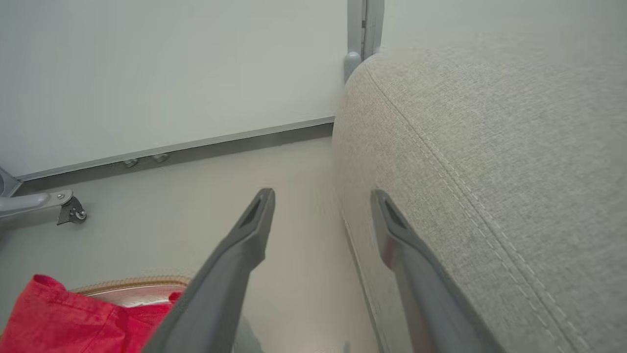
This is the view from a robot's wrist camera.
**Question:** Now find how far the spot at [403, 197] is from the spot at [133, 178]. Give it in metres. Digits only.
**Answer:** 0.761

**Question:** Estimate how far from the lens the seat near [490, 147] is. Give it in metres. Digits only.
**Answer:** 0.154

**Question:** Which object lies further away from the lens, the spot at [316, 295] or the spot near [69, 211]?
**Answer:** spot near [69, 211]

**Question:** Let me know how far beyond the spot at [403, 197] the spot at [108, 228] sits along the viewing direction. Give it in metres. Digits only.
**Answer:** 0.380

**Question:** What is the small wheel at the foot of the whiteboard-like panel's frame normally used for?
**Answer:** It lets the thing it is attached to be rolled across the floor.

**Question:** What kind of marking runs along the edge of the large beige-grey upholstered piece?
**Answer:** A stitched seam runs along its edge.

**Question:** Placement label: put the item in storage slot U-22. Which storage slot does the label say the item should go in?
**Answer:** Slot U-22

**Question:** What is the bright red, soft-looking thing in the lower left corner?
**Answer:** It is a piece of red fabric.

